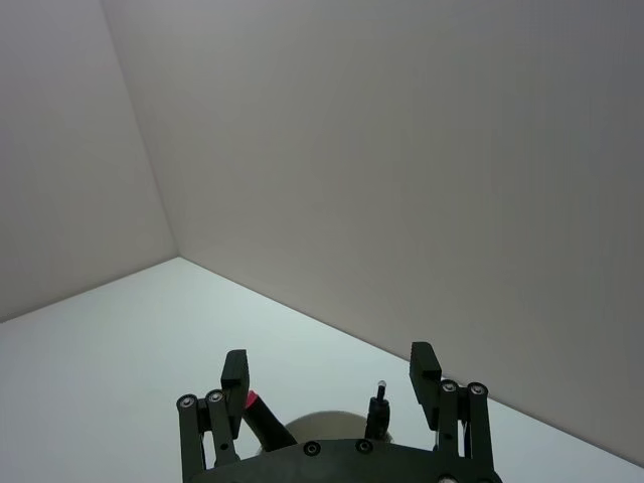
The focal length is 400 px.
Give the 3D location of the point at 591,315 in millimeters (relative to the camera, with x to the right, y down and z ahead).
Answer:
(206, 56, 298)

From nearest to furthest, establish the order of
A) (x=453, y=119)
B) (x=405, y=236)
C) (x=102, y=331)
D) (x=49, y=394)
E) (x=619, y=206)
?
(x=619, y=206) < (x=453, y=119) < (x=405, y=236) < (x=49, y=394) < (x=102, y=331)

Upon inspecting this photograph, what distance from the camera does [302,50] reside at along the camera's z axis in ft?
1.40

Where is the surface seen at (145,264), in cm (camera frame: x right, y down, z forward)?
(-39.1, 5.0, 88.7)

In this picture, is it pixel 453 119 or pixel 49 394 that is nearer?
pixel 453 119

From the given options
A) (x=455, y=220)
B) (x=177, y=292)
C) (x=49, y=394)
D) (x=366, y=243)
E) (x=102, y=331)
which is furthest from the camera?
(x=177, y=292)

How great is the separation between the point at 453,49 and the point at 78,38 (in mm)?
718

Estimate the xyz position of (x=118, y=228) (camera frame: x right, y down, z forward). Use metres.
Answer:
(-0.425, -0.028, 0.834)

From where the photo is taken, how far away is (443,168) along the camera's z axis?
350 mm

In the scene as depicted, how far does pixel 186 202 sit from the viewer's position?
80.5cm

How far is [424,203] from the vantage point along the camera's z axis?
37.9cm

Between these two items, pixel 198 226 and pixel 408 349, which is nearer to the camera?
pixel 408 349

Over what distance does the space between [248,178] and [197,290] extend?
0.26 m

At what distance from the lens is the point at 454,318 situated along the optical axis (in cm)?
40.0

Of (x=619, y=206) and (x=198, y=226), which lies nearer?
(x=619, y=206)

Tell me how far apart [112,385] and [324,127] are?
1.435ft

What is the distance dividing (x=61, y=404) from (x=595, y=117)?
2.115 ft

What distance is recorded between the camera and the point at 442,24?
30.6 cm

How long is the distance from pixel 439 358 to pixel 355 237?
0.537ft

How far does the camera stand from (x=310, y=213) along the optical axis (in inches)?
20.35

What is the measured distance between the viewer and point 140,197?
33.38 inches

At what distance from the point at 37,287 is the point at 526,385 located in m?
0.84

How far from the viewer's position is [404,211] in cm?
40.1
